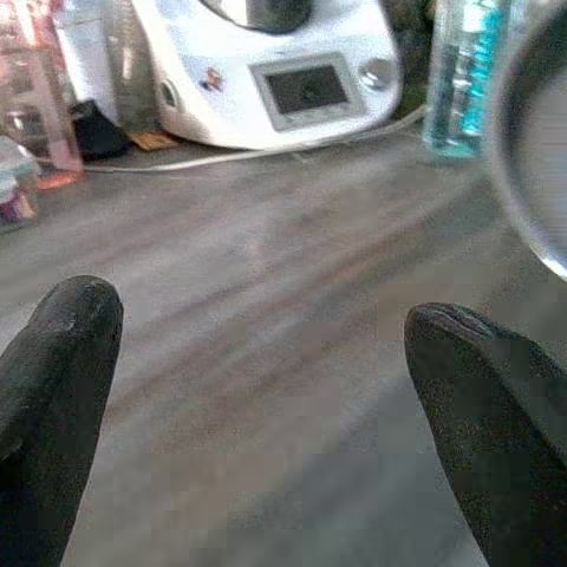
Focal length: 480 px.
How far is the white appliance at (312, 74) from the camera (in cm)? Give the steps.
True size ≈ 28.4 cm
Edges: (155, 74), (401, 74)
Size in pixels = 401 - 155 = 246 px
Distance = focal length · true size / size in pixels = 480 · 28.4 / 246 = 55.4 cm
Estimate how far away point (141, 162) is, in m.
0.557
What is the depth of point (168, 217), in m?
0.412
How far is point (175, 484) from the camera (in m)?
0.184
